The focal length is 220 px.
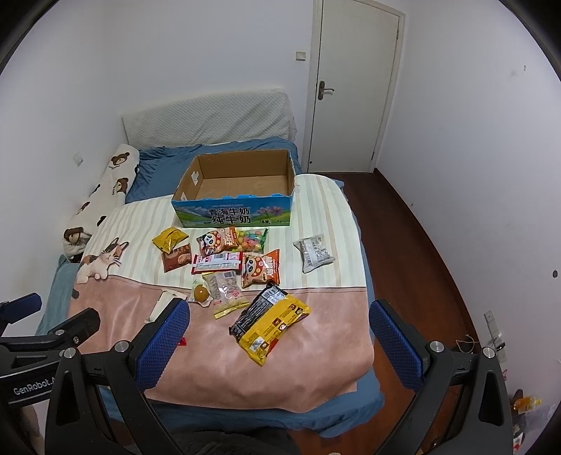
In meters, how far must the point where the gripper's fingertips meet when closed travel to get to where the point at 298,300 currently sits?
0.361

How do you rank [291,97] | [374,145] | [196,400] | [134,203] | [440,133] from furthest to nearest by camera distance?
[374,145]
[291,97]
[440,133]
[134,203]
[196,400]

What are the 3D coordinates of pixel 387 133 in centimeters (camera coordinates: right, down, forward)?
(115.6, -112.2, 188.4)

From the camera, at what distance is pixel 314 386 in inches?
15.21

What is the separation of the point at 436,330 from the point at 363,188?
156.2 centimetres

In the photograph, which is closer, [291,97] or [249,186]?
[249,186]

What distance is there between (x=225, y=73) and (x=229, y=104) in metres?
0.292

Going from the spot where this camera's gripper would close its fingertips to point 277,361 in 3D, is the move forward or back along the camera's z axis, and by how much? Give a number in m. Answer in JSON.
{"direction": "forward", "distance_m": 0.276}

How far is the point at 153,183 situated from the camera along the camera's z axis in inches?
52.73

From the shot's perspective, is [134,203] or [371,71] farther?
[371,71]

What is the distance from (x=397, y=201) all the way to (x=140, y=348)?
2.340 meters

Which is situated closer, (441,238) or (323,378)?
(323,378)

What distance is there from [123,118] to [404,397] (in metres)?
2.939

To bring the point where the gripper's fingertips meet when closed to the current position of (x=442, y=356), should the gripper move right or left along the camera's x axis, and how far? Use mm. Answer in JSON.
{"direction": "right", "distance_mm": 65}

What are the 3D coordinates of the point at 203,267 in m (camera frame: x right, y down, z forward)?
(-0.190, 0.073, 0.529)

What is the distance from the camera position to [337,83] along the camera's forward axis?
150.3 centimetres

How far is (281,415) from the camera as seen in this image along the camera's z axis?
500 mm

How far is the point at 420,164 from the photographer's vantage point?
5.002 ft

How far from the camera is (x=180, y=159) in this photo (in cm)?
152.8

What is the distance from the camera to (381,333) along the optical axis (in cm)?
9.7

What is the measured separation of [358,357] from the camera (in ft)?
1.333

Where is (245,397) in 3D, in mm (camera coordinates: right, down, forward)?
(-73, 352, 381)

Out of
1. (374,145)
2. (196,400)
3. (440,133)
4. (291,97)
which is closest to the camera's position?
(196,400)

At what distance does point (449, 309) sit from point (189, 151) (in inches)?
95.55

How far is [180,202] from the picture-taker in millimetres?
537

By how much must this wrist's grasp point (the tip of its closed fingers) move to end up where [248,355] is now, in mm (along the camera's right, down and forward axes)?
(-66, 216, 289)

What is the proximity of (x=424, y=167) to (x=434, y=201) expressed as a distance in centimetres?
30.3
